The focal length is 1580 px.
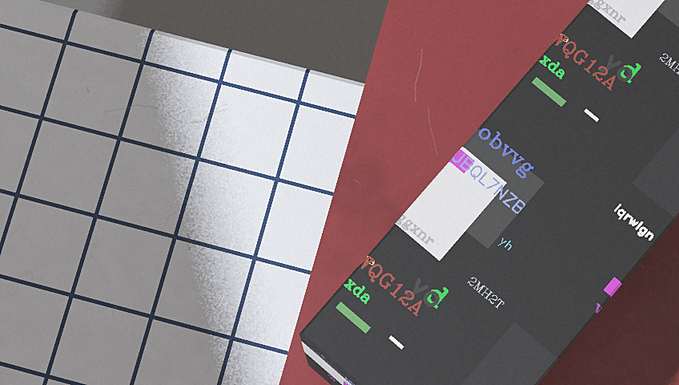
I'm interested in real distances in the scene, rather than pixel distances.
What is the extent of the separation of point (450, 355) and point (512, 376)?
0.063ft

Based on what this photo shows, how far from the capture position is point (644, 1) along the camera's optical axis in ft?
1.62

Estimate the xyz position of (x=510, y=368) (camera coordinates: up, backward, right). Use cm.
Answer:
(-5.2, -47.2, 5.1)

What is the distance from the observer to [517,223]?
0.48 meters

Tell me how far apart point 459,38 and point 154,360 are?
0.541ft

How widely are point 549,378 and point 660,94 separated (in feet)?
0.42

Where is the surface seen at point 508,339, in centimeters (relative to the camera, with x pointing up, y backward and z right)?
(-4.4, -47.3, 5.0)

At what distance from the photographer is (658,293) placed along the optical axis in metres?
0.57

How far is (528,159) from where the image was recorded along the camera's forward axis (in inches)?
19.08

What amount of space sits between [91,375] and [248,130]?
4.21 inches

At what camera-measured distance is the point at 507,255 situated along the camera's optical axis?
1.570 ft

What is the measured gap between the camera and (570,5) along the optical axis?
59.7cm

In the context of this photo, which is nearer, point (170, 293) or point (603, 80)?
point (603, 80)

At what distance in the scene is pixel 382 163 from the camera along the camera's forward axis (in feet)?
1.92

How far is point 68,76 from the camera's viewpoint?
59.5 centimetres

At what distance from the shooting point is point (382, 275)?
0.48 m

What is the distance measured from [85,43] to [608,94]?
0.693 feet

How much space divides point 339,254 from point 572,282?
0.12 metres

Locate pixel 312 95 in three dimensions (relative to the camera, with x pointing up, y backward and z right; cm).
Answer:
(3.6, -59.3, -1.0)

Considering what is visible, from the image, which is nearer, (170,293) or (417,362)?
(417,362)

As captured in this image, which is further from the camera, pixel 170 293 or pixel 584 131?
pixel 170 293
